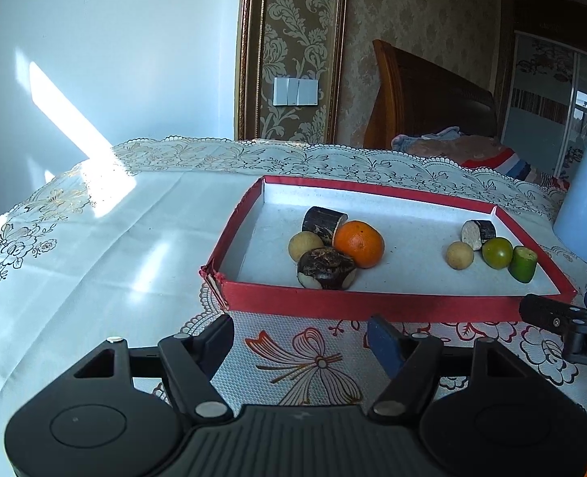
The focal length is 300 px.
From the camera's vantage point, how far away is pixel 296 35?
2.558 ft

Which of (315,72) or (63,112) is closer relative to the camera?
(63,112)

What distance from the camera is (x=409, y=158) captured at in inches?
22.55

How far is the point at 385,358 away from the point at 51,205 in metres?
0.459

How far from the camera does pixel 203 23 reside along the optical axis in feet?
2.122

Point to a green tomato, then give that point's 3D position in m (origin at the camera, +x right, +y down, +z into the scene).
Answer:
[498,253], at (0.207, 0.013, 0.257)

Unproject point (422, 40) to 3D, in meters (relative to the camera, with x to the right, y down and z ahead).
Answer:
(0.652, -1.023, 1.213)

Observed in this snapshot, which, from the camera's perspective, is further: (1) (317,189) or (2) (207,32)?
(2) (207,32)

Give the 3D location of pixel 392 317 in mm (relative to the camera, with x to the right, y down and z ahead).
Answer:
(70, 55, 202)

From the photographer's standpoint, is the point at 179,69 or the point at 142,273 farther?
the point at 179,69

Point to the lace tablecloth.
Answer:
[102, 240]

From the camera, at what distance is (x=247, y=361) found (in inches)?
6.85

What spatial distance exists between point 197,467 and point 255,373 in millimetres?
133

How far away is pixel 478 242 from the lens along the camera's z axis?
0.279 m

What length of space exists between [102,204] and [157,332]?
0.249m

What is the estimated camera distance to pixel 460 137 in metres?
1.327

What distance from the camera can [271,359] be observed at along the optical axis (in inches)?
6.98

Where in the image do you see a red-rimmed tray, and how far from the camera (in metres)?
(377, 302), 0.193 metres

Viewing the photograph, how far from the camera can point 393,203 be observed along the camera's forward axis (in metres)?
0.348

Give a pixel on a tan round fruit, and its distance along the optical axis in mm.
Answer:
(305, 247), 247 mm

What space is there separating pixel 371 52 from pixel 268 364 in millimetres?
1264
